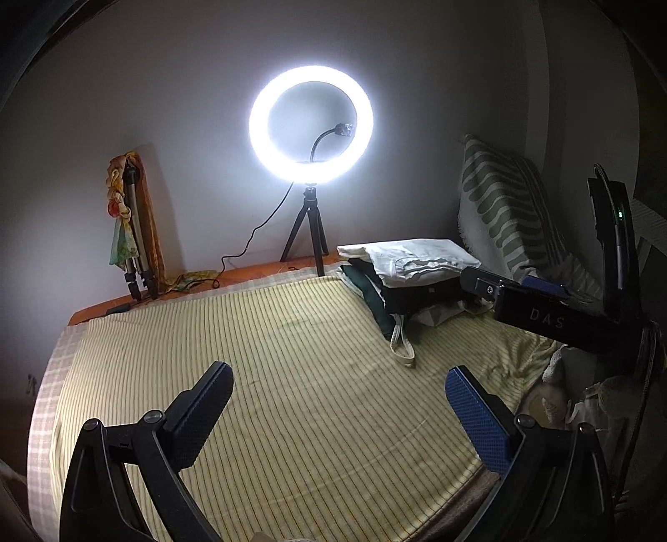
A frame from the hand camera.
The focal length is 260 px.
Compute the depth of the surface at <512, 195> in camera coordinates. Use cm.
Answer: Roughly 67.6 centimetres from the viewpoint.
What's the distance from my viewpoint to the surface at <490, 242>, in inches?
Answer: The depth is 28.1 inches.
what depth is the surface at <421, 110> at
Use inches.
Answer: It's 23.0 inches away.
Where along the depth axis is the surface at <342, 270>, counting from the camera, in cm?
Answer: About 53.9 centimetres.
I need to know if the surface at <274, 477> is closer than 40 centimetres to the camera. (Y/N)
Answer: Y
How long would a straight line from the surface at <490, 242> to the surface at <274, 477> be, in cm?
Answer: My estimate is 83.3 centimetres.
